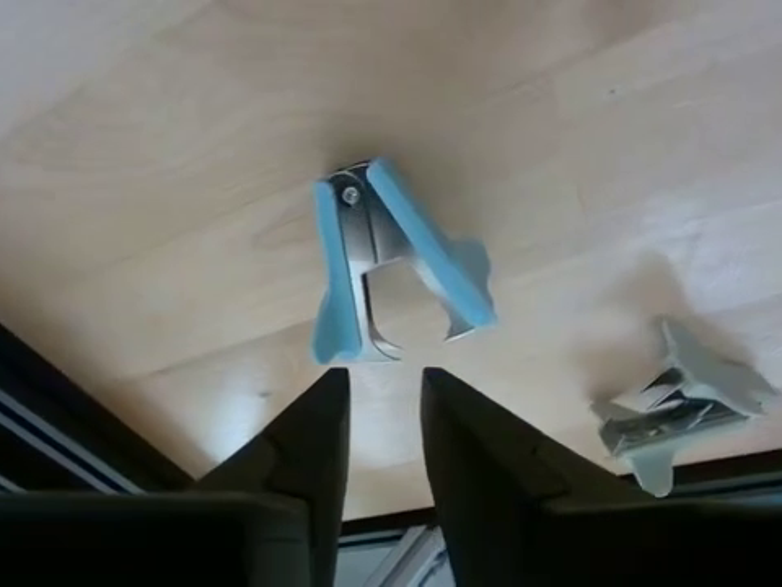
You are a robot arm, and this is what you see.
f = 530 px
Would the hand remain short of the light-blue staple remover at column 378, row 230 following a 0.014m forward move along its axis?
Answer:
Yes.
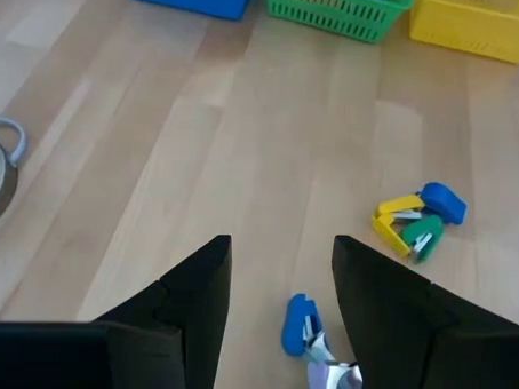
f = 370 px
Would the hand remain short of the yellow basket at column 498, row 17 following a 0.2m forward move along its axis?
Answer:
Yes.
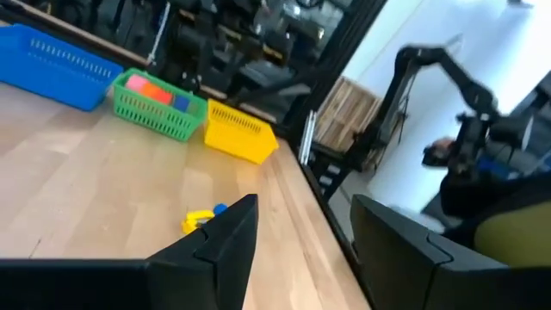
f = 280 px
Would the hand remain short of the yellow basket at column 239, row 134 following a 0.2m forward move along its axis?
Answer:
Yes.
